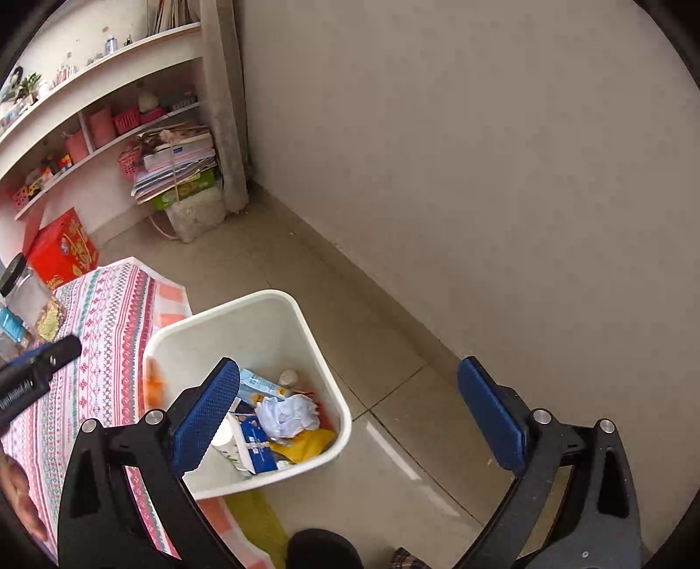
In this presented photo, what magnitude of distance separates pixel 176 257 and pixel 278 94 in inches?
24.33

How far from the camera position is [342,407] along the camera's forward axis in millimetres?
232

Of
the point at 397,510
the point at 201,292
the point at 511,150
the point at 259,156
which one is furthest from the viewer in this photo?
the point at 259,156

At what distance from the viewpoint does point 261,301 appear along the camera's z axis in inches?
13.10

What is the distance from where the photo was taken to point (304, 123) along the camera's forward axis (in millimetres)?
523

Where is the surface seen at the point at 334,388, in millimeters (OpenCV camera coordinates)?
(-15, 98, 246)

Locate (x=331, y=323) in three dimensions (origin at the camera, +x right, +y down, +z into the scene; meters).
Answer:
(-0.043, 0.086, 0.612)

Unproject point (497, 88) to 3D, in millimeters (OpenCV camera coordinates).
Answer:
(162, -218, 203)

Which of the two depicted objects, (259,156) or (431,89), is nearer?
(431,89)

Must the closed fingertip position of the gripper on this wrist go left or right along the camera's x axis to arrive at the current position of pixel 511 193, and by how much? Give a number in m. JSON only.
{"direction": "right", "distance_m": 0.188}

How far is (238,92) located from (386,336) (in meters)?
0.875

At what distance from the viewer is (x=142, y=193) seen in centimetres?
64.2

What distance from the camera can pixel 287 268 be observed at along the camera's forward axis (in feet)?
2.417

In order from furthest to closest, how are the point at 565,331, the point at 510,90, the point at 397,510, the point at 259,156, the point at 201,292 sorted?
the point at 259,156
the point at 201,292
the point at 397,510
the point at 565,331
the point at 510,90

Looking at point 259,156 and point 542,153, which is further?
point 259,156

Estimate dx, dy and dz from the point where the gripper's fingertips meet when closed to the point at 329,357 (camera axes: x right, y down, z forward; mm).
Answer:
(-45, 114, 425)

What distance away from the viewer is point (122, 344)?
0.271m

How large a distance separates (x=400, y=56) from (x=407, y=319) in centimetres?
47.3

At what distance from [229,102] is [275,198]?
0.368 metres

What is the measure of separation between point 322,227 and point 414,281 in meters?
0.309

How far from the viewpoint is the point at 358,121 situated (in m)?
0.401

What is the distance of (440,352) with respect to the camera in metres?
0.491

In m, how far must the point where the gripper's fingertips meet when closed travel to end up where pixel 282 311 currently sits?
0.228

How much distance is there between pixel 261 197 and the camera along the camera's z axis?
0.918m

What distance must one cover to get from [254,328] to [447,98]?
0.400 metres

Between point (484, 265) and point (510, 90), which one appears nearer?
point (510, 90)

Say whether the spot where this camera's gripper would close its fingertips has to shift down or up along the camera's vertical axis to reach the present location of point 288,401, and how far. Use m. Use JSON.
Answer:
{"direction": "down", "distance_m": 0.132}
